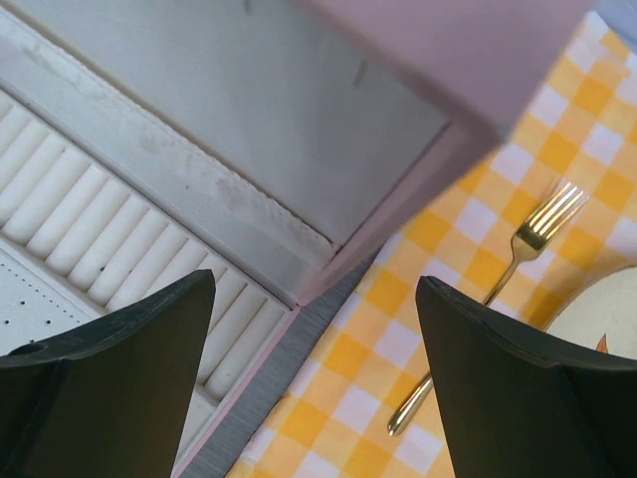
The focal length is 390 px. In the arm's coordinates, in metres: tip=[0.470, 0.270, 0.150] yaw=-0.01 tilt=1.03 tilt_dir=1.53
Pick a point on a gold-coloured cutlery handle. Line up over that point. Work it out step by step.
Gold-coloured cutlery handle: at (405, 412)
Where the gripper would land: (310, 288)
Error right in the image ≈ 0.069 m
Error up in the image ≈ -0.082 m
Image right, in the arm's axes = (cos(yaw), sin(yaw)) = (cos(-0.01), sin(-0.01)) = (1.000, -0.010)
Image up, in the arm's axes = (-sin(yaw), cos(yaw)) = (0.010, 1.000)
Move = error right · image right + error up · image up = 0.069 · (1.000, -0.010) + (-0.082) · (0.010, 1.000) = (0.068, -0.083) m
New position = tip + move = (0.470, 0.270) + (0.068, -0.083) = (0.538, 0.187) m
Distance to move = √(0.068² + (-0.083)²) = 0.107 m
Already lined up (within 0.02 m)? 0.107 ≥ 0.02, so no
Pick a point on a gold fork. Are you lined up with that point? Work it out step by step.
Gold fork: at (531, 238)
Where the gripper would land: (310, 288)
Error right in the image ≈ 0.162 m
Error up in the image ≈ 0.039 m
Image right, in the arm's axes = (cos(yaw), sin(yaw)) = (cos(-0.01), sin(-0.01)) = (1.000, -0.010)
Image up, in the arm's axes = (-sin(yaw), cos(yaw)) = (0.010, 1.000)
Move = error right · image right + error up · image up = 0.162 · (1.000, -0.010) + 0.039 · (0.010, 1.000) = (0.162, 0.037) m
New position = tip + move = (0.470, 0.270) + (0.162, 0.037) = (0.632, 0.307) m
Distance to move = √(0.162² + 0.037²) = 0.166 m
Lined up (within 0.02 m)? 0.166 ≥ 0.02, so no
